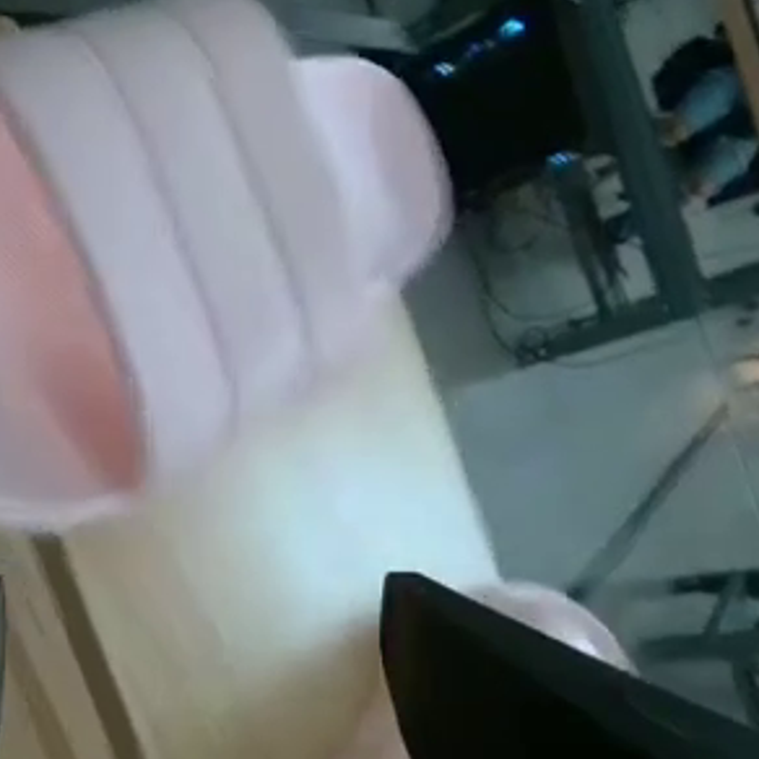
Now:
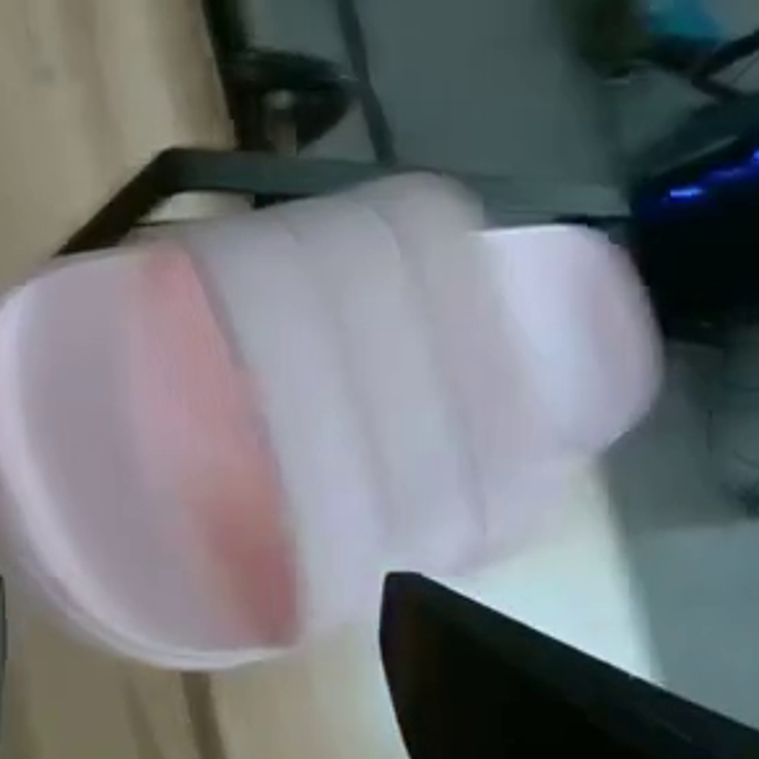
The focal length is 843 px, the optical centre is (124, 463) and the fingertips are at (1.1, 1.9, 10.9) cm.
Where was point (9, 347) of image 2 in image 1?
out of view
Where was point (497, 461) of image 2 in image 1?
[320, 285]
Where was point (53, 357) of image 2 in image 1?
out of view
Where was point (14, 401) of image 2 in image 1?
out of view
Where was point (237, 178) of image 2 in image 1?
out of view
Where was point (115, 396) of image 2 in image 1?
out of view
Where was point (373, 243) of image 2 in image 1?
[181, 54]
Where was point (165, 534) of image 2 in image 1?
out of view
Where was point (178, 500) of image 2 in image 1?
out of view
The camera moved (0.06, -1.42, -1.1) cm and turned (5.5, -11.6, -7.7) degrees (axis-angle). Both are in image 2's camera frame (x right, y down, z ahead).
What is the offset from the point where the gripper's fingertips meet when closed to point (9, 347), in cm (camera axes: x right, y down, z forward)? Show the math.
Match in image 1: out of view, so can't triangulate
Depth by eye: about 16.6 cm
Right of the camera = (x - centre x) * depth / focal length = (9 - 124) * 16.6 / 843 = -2.3 cm
Down from the camera = (y - centre y) * depth / focal length = (347 - 463) * 16.6 / 843 = -2.3 cm
From the fingertips = (right, down, depth) - fingertips = (-2.3, -2.3, 16.6) - (1.1, 1.9, 10.9) = (-3.4, -4.2, 5.7) cm
Is that point where the fingertips would close? no
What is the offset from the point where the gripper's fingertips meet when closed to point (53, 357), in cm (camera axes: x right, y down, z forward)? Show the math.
Match in image 1: out of view, so can't triangulate
Depth by eye: about 17.2 cm
Right of the camera = (x - centre x) * depth / focal length = (53 - 124) * 17.2 / 843 = -1.4 cm
Down from the camera = (y - centre y) * depth / focal length = (357 - 463) * 17.2 / 843 = -2.2 cm
From the fingertips = (right, down, depth) - fingertips = (-1.4, -2.2, 17.2) - (1.1, 1.9, 10.9) = (-2.5, -4.1, 6.3) cm
Is that point where the fingertips would close? no
